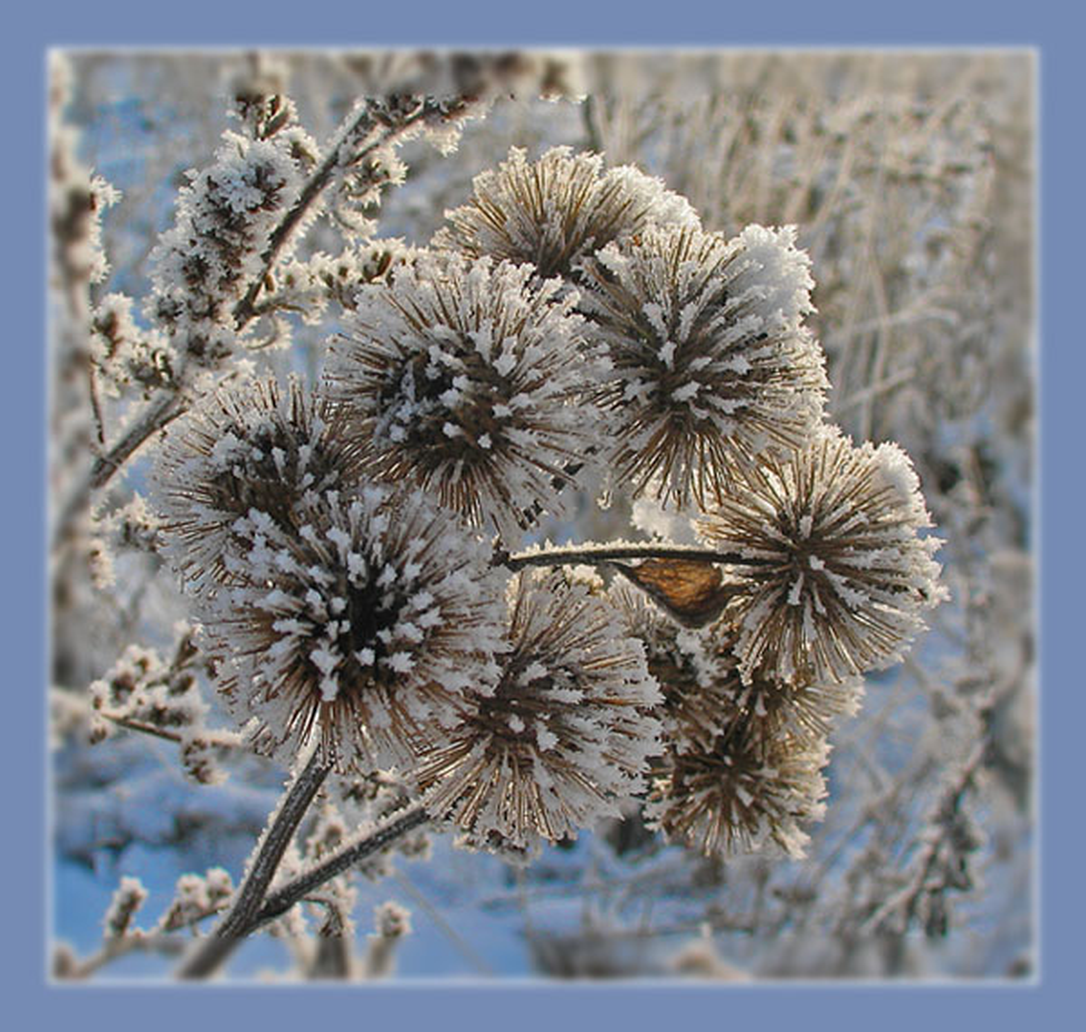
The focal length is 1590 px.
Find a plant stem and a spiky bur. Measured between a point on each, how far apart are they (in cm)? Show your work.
Plant stem: pixel (618, 554), depth ≈ 18.5 cm
Spiky bur: pixel (353, 627), depth ≈ 16.2 cm
Gap across the image ≈ 2.9 cm
Depth gap = 18.5 - 16.2 = 2.3 cm
Straight-line distance = √(gap across the image² + depth gap²) = √(2.9² + 2.3²) = 3.7 cm
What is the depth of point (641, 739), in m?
0.176
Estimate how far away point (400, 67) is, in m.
0.210
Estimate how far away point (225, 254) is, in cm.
19.8
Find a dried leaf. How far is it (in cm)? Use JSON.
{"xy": [681, 587], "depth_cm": 18.6}
